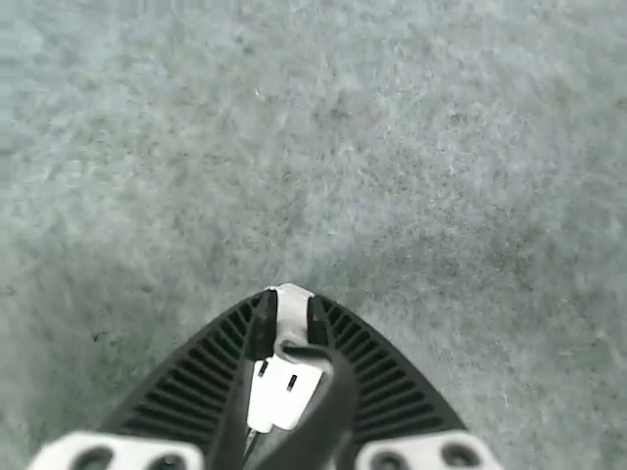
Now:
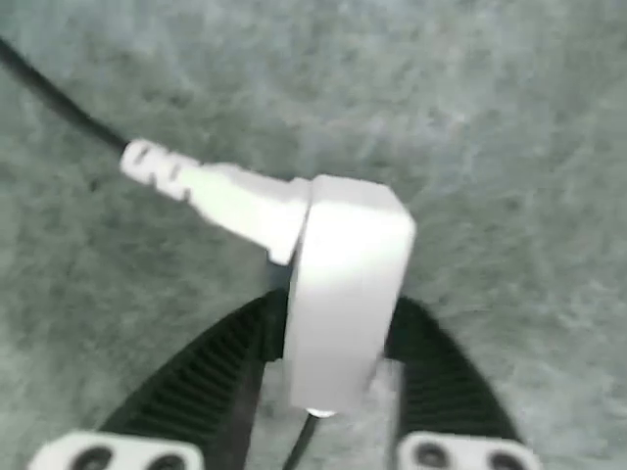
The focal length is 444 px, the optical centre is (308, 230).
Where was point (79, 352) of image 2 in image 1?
hidden
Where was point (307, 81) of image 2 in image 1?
[213, 275]
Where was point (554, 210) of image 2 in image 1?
hidden
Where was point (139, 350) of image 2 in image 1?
hidden
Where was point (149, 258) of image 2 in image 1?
[122, 383]
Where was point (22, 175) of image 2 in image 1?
[56, 336]
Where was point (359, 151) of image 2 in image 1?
hidden
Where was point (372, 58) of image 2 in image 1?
[246, 261]
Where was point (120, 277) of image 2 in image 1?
[104, 397]
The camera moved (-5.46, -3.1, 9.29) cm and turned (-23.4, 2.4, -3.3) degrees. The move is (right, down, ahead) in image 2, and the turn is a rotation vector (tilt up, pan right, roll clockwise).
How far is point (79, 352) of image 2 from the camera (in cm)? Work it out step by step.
In image 1: hidden, so can't triangulate
Estimated depth ≈ 14.2 cm
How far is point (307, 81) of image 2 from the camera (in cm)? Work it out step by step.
In image 1: (213, 275)
Lens distortion: small
Corrected for the turn = (213, 275) rotated by (23.4, -2.4, 3.3) degrees = (191, 82)
Parallax in x = 191 - 307 = -116 px
Pixels from centre = 191 - 308 = -117 px
Depth = (focal length * move right - pixels from centre * move ahead) / parallax = (444 * (-5.46) - (-117) * 9.29) / (-116) = (-2424.24 - (-1086.93)) / (-116) = -1337.31 / (-116) = 11.5 cm
